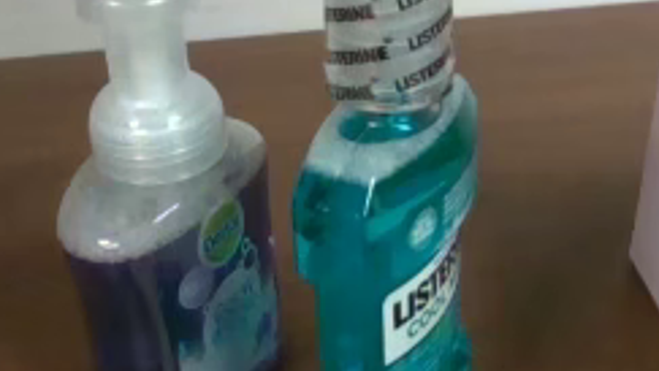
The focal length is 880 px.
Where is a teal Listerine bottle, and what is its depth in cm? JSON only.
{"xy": [391, 166], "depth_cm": 21.2}
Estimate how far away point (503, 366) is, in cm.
33.1
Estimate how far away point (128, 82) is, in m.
0.252
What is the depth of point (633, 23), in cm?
58.4
